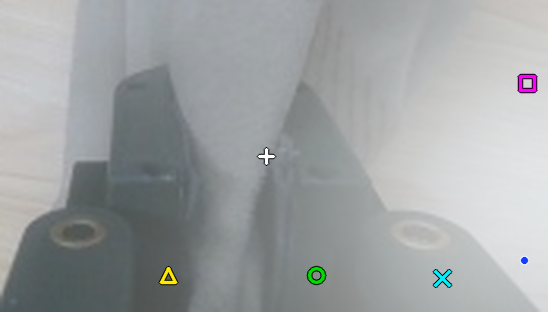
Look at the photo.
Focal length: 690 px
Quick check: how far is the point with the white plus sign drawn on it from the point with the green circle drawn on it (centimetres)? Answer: roughly 1.8 cm
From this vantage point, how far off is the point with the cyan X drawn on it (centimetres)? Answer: Maybe 7.0 cm.
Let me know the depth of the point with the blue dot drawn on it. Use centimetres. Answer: It's roughly 15.3 cm from the lens.
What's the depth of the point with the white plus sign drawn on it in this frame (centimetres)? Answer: I'd say 9.1 cm.
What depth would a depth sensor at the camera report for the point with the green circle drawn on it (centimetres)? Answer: I'd say 8.1 cm.
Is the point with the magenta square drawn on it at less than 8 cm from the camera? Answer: No.
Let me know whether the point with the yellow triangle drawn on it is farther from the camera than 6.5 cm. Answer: Yes.
